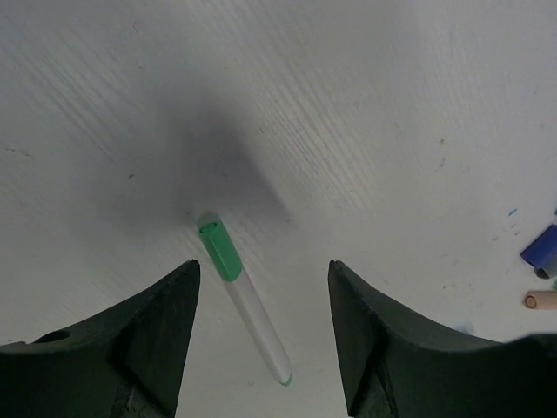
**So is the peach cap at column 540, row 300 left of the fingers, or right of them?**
Right.

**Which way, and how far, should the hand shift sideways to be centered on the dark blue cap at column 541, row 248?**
Right by 18.0 centimetres.

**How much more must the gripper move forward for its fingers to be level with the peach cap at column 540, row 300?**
About 3.2 centimetres.

